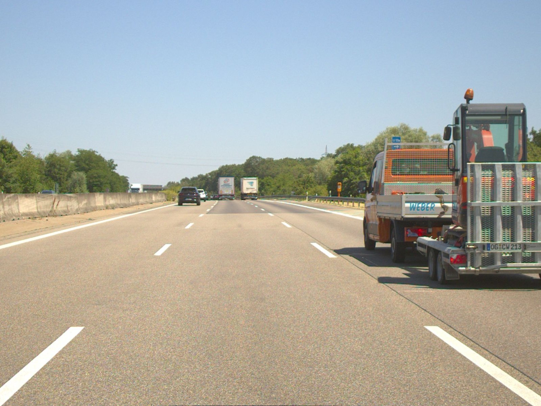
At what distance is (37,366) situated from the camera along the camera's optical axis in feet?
31.4

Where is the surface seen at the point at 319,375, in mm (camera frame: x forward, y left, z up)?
(9243, -388, -1360)

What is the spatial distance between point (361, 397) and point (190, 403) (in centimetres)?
123

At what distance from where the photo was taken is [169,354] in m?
10.2

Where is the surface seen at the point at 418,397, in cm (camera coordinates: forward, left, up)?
(835, -106, -139)

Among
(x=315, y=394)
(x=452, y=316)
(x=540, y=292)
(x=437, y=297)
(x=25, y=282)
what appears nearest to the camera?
(x=315, y=394)

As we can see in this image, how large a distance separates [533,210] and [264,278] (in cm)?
502

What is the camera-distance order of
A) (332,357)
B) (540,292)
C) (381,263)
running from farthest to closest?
(381,263)
(540,292)
(332,357)

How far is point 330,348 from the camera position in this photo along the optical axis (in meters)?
10.8

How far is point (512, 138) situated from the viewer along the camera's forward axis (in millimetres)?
16014

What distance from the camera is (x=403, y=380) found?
914cm

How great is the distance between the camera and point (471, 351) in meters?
10.7

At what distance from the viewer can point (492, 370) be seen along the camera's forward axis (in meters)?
9.58

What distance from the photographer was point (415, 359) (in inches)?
400

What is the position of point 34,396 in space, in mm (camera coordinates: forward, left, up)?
(8308, 1697, -1382)

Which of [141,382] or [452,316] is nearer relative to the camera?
[141,382]

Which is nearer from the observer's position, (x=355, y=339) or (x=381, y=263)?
(x=355, y=339)

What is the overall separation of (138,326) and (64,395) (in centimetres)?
406

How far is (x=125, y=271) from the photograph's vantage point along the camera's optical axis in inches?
780

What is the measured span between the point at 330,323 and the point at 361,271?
7513 mm

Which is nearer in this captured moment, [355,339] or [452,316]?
[355,339]

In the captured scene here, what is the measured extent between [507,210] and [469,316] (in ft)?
8.30

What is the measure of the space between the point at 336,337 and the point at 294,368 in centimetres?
240
